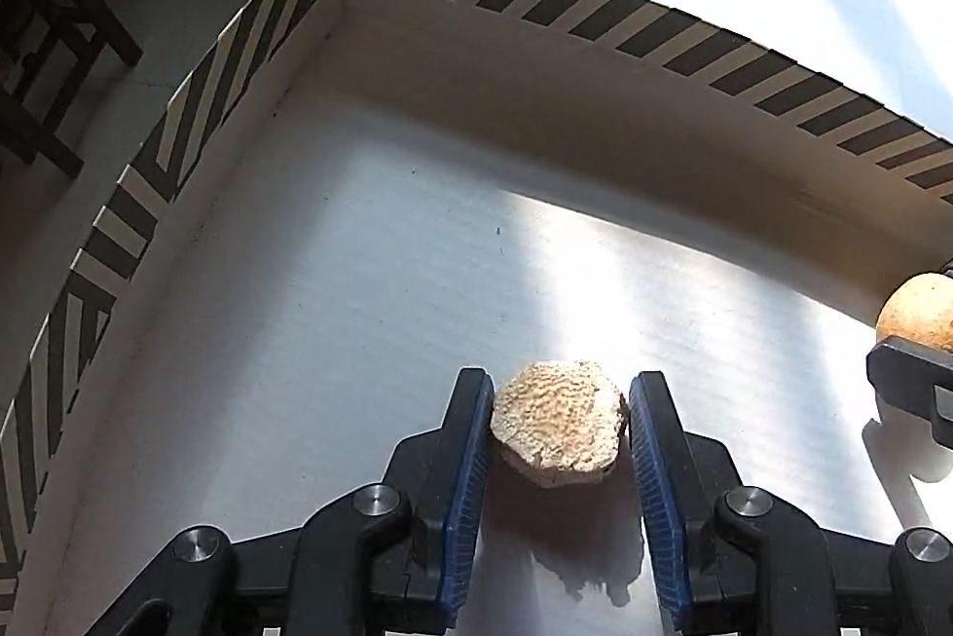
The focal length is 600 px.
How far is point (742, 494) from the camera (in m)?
0.079
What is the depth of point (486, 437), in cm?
10.5
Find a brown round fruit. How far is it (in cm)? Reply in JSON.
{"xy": [931, 308], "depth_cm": 12.1}
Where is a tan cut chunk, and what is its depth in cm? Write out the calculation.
Pixel: (557, 418)
Edge pixels: (557, 361), (557, 485)
Apparent size = 485 - 361 = 124 px
Physical size ~ 2.4 cm
Depth = focal length * physical size / apparent size = 600 * 2.4 / 124 = 11.6 cm
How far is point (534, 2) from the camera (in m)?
0.138
